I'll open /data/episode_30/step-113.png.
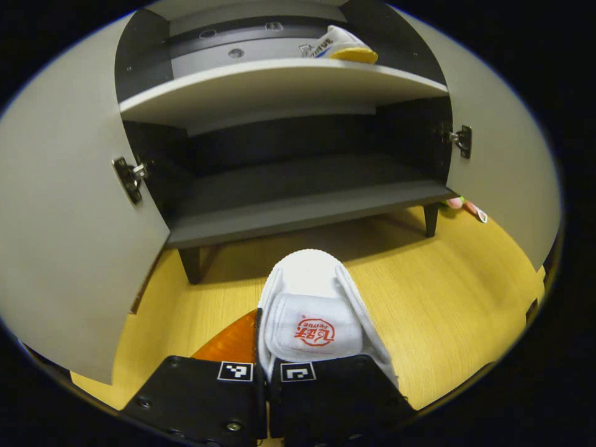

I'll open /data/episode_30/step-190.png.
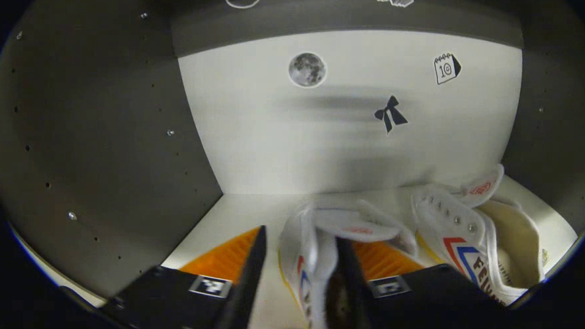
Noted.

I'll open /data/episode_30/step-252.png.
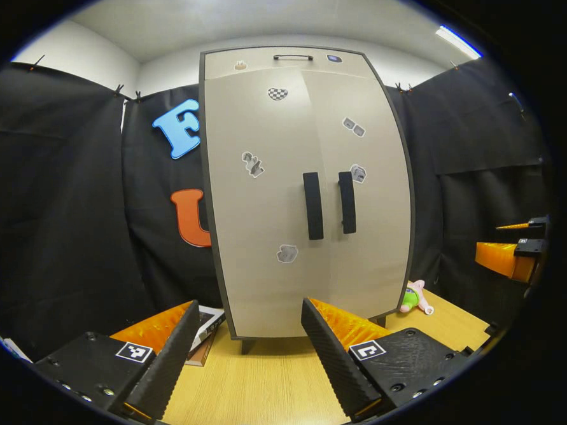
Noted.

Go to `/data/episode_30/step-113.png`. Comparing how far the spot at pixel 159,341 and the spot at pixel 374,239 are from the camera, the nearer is the spot at pixel 159,341.
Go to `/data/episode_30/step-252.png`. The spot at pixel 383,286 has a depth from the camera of 400 mm.
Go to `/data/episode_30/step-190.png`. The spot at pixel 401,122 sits 218 mm from the camera.
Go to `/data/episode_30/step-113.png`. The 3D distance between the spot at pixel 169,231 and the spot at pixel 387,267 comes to 327 mm.
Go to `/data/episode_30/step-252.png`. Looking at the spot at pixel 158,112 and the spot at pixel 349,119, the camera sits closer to the spot at pixel 349,119.
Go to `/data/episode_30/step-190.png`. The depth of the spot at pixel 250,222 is 246 mm.
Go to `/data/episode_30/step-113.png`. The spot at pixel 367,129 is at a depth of 442 mm.
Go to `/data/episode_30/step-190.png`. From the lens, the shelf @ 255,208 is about 274 mm away.
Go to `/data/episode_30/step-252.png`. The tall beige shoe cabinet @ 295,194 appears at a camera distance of 365 mm.
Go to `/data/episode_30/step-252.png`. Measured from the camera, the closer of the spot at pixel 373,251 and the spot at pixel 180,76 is the spot at pixel 373,251.
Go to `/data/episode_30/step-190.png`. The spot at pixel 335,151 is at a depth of 250 mm.
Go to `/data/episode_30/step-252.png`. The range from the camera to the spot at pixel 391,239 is 393 mm.
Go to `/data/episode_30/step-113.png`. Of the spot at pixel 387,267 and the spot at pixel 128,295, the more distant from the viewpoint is the spot at pixel 387,267.
